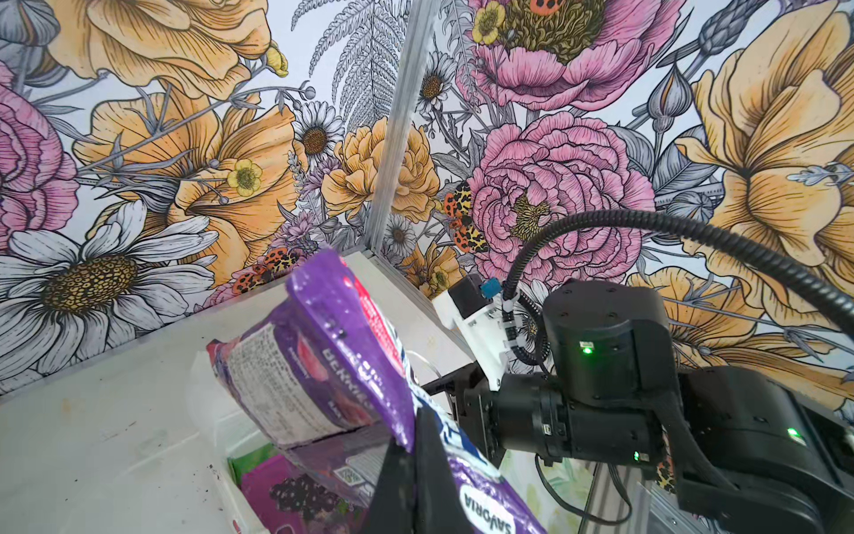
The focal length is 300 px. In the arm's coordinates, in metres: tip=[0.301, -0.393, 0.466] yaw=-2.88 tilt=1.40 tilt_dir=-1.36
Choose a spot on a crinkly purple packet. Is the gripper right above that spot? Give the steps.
Crinkly purple packet: at (327, 366)
Going straight down, the gripper lands: below the image
Gap right in the image ~ -0.030 m
Gap up in the image ~ 0.005 m
Image right, in the arm's axes = (cos(yaw), sin(yaw)) = (cos(-2.88), sin(-2.88)) = (-0.966, -0.259)
Image up, in the arm's axes = (-sin(yaw), cos(yaw)) = (0.259, -0.966)
Move = gap right * image right + gap up * image up = -0.030 * (-0.966, -0.259) + 0.005 * (0.259, -0.966) = (0.030, 0.003) m
New position = tip + move = (0.301, -0.393) + (0.030, 0.003) = (0.331, -0.390) m
Distance to move = sqrt(0.030**2 + 0.003**2) = 0.030 m
Lined up (within 0.02 m)? 0.030 >= 0.02, so no
